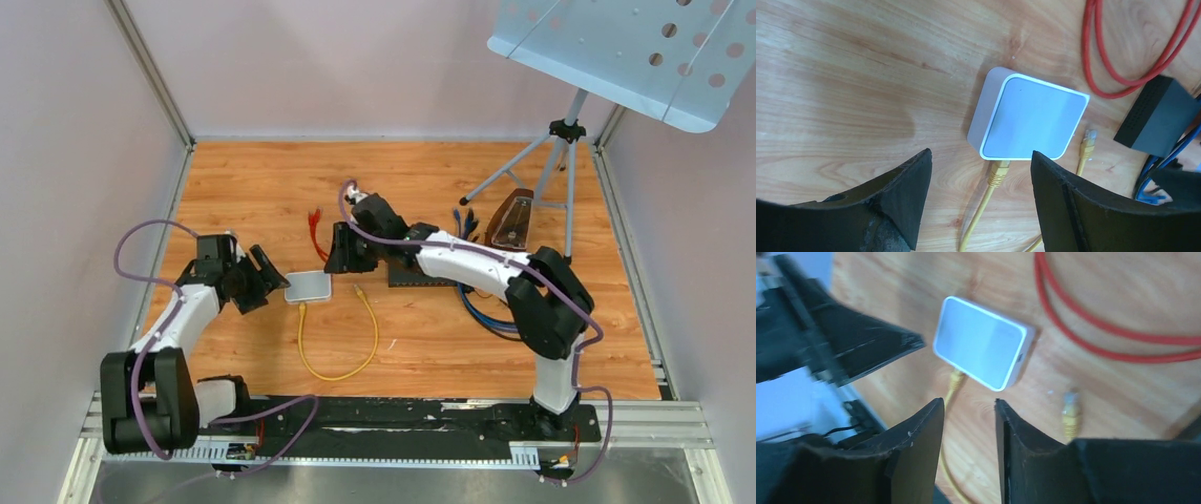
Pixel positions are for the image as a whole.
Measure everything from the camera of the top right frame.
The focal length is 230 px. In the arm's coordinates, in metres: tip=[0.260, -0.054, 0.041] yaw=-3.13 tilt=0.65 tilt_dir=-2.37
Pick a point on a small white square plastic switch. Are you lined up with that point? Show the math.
Small white square plastic switch: pixel (1029, 118)
Going straight down, the gripper lands at: (957, 130)
Gap right in the image ≈ 0.052 m
Gap up in the image ≈ 0.009 m
Image right, in the arm's axes = (cos(yaw), sin(yaw)) = (cos(-3.13), sin(-3.13)) = (-1.000, -0.012)
Image up, in the arm's axes = (-sin(yaw), cos(yaw)) = (0.012, -1.000)
Move = gap right × image right + gap up × image up = 0.052 × (-1.000, -0.012) + 0.009 × (0.012, -1.000) = (-0.052, -0.010) m
Goal = tip + move = (0.260, -0.054) + (-0.052, -0.010) = (0.208, -0.064) m
Length of the move = √((-0.052)² + (-0.010)²) = 0.053 m
Lined up (within 0.02 m)? 0.053 ≥ 0.02, so no
